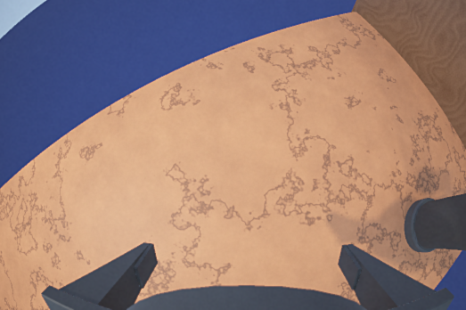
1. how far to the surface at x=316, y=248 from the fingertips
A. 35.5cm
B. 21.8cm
B. 21.8cm
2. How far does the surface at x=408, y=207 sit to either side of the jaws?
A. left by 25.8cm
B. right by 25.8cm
B. right by 25.8cm
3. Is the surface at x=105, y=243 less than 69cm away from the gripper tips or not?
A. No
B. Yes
B. Yes
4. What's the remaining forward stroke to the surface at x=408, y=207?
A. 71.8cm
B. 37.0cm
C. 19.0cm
C. 19.0cm
